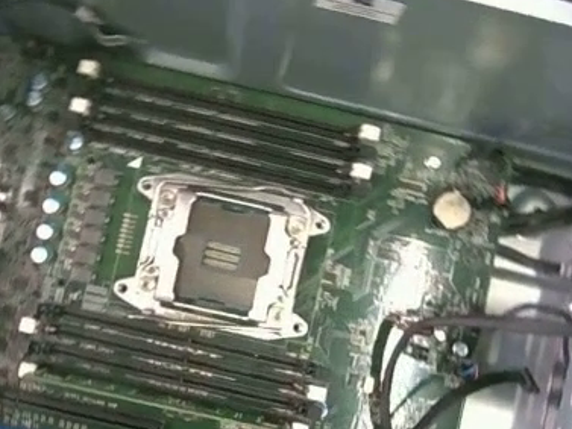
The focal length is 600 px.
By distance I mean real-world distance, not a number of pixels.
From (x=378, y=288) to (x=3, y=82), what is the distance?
229 mm

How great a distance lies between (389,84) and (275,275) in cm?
10.9

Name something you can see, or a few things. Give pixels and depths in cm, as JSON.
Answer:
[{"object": "empty CPU socket", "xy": [216, 258], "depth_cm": 31.1}]

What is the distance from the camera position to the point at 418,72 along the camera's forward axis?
0.265 metres

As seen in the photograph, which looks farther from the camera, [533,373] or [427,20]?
[533,373]

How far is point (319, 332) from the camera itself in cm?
31.4

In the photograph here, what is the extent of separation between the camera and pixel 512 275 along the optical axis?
0.346 meters

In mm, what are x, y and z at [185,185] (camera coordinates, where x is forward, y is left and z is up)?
(314, 53, 15)

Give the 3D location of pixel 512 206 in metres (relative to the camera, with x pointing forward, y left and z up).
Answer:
(0.347, -0.126, 0.004)

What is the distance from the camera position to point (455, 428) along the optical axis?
317 millimetres

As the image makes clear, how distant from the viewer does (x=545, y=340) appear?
34.0cm

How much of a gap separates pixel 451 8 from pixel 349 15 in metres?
0.046

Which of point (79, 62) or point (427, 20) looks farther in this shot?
point (79, 62)

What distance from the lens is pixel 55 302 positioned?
11.82 inches

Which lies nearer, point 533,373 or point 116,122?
point 116,122

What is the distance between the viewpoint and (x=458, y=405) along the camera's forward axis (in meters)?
0.318

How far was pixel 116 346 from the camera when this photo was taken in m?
0.300
